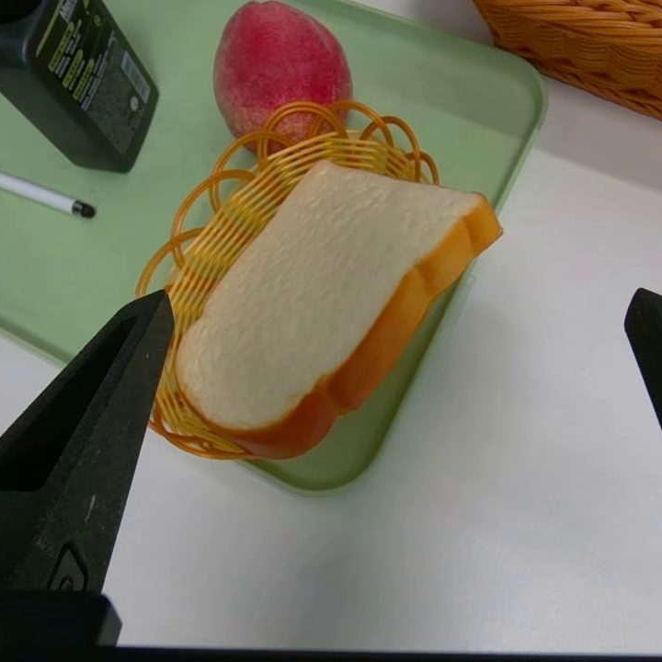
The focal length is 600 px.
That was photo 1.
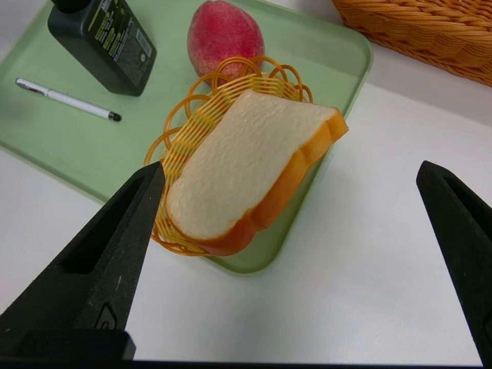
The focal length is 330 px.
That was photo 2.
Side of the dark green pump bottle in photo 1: left.
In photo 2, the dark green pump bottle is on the left.
